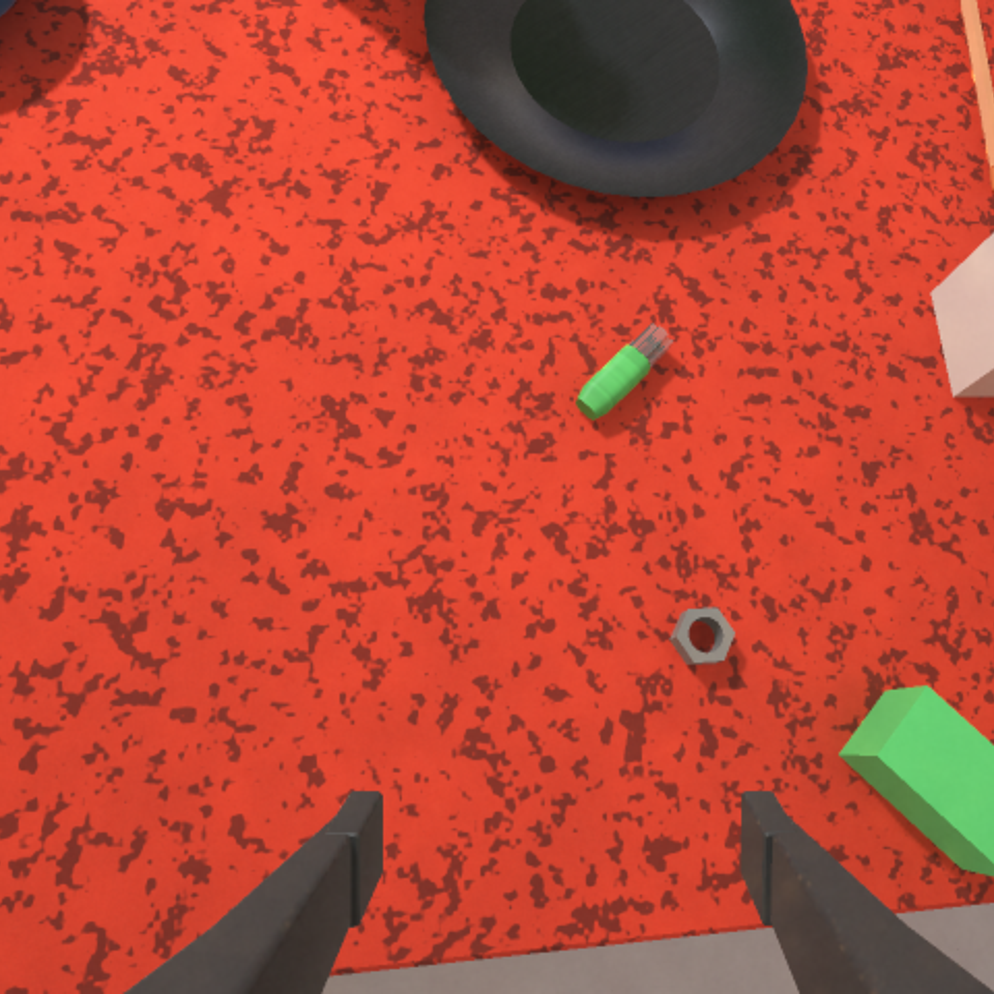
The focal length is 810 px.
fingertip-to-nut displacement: 57 mm right / 13 mm up / 132 mm forward
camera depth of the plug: 318 mm
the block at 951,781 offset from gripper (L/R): 130 mm right
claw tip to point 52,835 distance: 189 mm
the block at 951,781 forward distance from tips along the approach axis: 102 mm
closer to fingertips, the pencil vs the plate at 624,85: The plate
